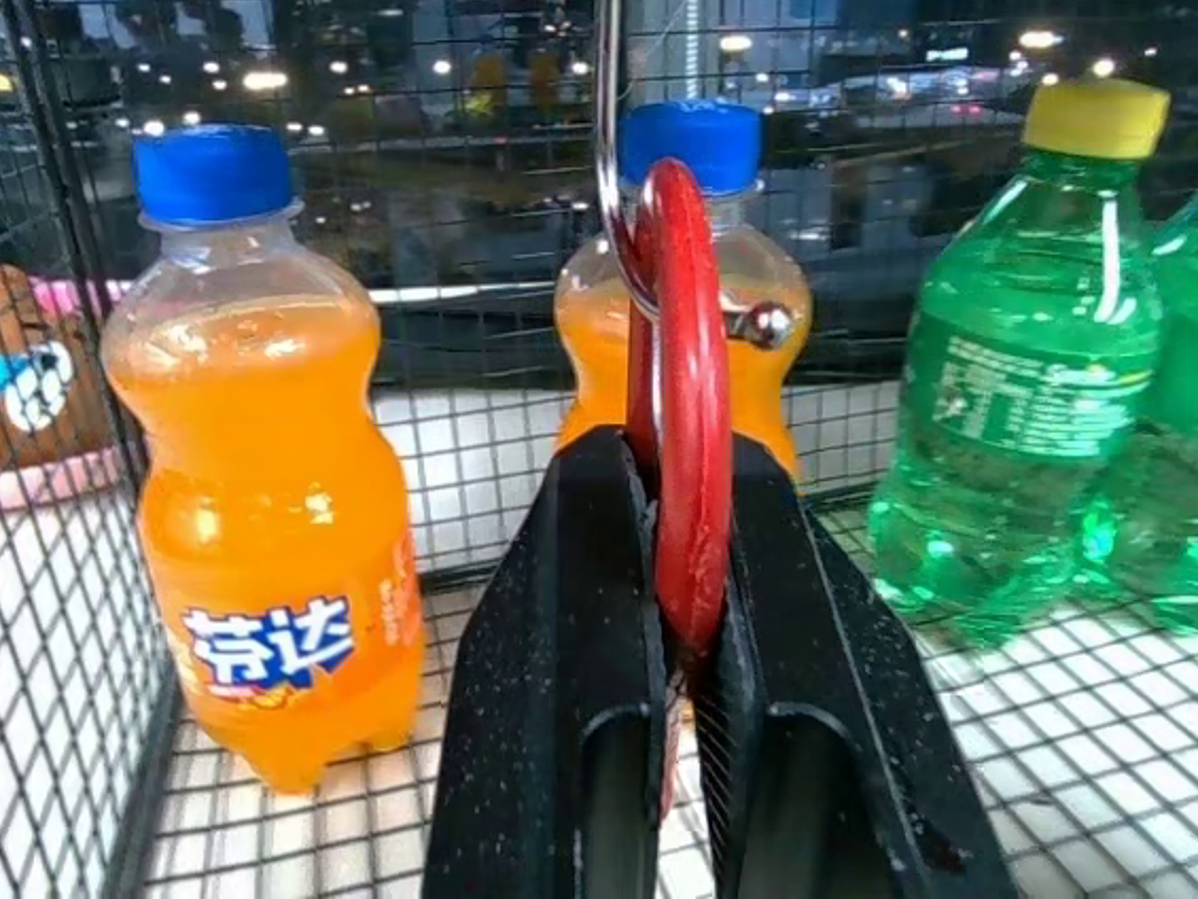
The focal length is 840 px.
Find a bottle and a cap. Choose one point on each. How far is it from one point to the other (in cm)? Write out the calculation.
Bottle: pixel (240, 348), depth ~ 17.7 cm
Cap: pixel (1107, 119), depth ~ 20.5 cm
Gap in the image plane ~ 21.1 cm
Depth gap = 20.5 - 17.7 = 2.8 cm
Distance = sqrt(gap in the image plane**2 + depth gap**2) = sqrt(21.1**2 + 2.8**2) = 21.3 cm
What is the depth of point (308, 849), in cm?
21.1
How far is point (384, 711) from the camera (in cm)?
23.1
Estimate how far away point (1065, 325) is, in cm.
22.0
